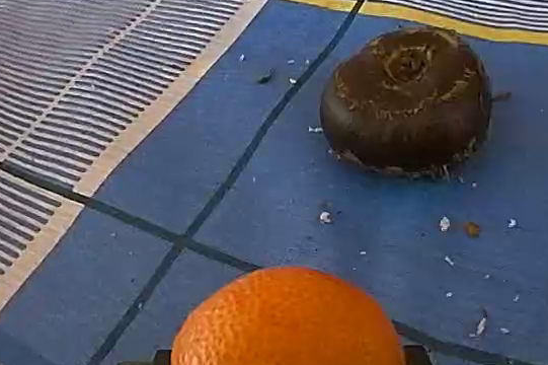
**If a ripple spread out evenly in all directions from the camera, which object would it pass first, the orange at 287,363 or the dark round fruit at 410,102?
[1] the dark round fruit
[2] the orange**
2

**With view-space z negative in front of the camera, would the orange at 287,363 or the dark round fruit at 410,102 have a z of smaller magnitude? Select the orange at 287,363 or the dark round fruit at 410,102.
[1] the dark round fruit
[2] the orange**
2

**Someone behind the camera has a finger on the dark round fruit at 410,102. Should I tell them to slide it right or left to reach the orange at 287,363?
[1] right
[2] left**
2

